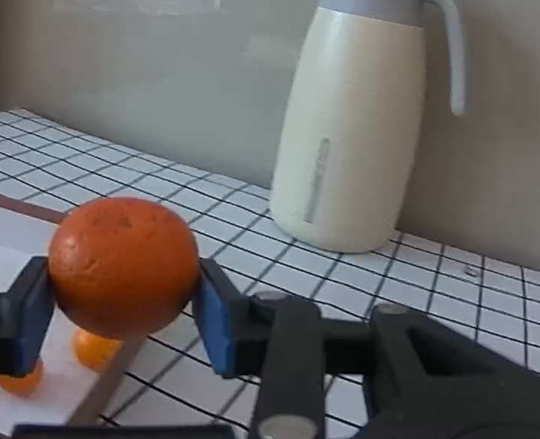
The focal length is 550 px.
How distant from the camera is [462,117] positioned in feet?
1.836

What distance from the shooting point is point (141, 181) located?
0.596 metres

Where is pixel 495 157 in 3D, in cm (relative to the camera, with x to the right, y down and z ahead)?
(24.2, -5.7, 56.0)

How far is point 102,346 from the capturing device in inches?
12.01

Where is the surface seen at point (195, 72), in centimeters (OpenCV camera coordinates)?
(-8.8, -17.7, 65.6)

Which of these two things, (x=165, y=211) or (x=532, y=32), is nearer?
(x=165, y=211)

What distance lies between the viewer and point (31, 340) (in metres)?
0.097

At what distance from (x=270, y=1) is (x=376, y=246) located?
0.292m

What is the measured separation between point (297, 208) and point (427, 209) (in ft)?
0.555

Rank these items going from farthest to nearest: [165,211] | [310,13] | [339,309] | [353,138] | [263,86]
[263,86], [310,13], [353,138], [339,309], [165,211]

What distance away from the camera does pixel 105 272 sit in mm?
123

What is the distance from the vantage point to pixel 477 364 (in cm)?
8.1

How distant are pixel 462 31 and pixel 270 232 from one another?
25.9 centimetres

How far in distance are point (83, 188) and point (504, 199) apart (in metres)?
0.446

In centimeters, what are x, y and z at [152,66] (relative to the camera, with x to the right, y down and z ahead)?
(-14.5, -19.2, 67.4)

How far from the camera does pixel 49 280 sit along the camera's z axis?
0.406ft

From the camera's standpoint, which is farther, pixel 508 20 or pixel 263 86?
pixel 263 86

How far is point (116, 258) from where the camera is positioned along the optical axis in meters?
0.125

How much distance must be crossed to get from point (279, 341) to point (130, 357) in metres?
0.255

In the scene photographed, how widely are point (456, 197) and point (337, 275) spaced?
0.606 feet

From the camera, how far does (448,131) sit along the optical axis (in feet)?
1.868

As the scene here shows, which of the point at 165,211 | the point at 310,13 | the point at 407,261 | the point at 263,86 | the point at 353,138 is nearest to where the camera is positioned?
the point at 165,211

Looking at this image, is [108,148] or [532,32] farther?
[108,148]
